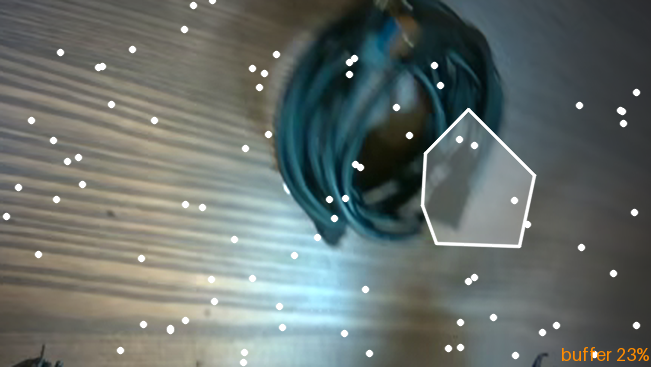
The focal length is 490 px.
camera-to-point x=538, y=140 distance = 320 mm
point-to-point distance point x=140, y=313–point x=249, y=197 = 94 mm
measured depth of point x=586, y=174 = 356 mm
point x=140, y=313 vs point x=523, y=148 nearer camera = point x=140, y=313
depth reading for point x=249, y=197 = 259 mm
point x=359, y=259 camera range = 313 mm
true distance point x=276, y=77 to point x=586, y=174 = 244 mm
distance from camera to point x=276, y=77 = 233 mm
